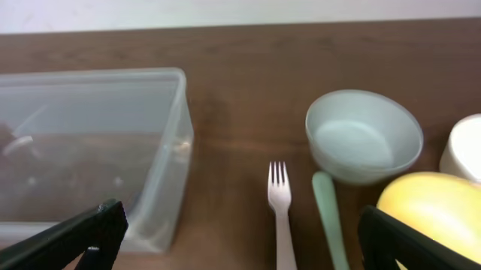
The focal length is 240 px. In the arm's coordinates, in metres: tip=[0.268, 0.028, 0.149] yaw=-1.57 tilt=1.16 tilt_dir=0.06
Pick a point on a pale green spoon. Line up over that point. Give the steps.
Pale green spoon: pixel (328, 214)
Where the gripper would land: below the image
Error right in the image ~ 0.074 m
Error up in the image ~ 0.071 m
Image right, in the arm's axes = (cos(yaw), sin(yaw)) = (cos(-1.57), sin(-1.57)) = (0.001, -1.000)
Image up, in the arm's axes = (-sin(yaw), cos(yaw)) = (1.000, 0.001)
Move = error right * image right + error up * image up = 0.074 * (0.001, -1.000) + 0.071 * (1.000, 0.001) = (0.071, -0.074) m
New position = tip + move = (0.268, 0.028) + (0.071, -0.074) = (0.339, -0.046) m
Distance to move = sqrt(0.071**2 + (-0.074)**2) = 0.103 m
Lined up already (within 0.02 m)? 0.103 >= 0.02, so no
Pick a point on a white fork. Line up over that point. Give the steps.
White fork: pixel (280, 202)
Where the gripper would land: below the image
Error right in the image ~ 0.026 m
Error up in the image ~ 0.085 m
Image right, in the arm's axes = (cos(yaw), sin(yaw)) = (cos(-1.57), sin(-1.57)) = (0.001, -1.000)
Image up, in the arm's axes = (-sin(yaw), cos(yaw)) = (1.000, 0.001)
Move = error right * image right + error up * image up = 0.026 * (0.001, -1.000) + 0.085 * (1.000, 0.001) = (0.085, -0.026) m
New position = tip + move = (0.268, 0.028) + (0.085, -0.026) = (0.353, 0.002) m
Distance to move = sqrt(0.085**2 + (-0.026)**2) = 0.089 m
Lined up already (within 0.02 m)? 0.089 >= 0.02, so no
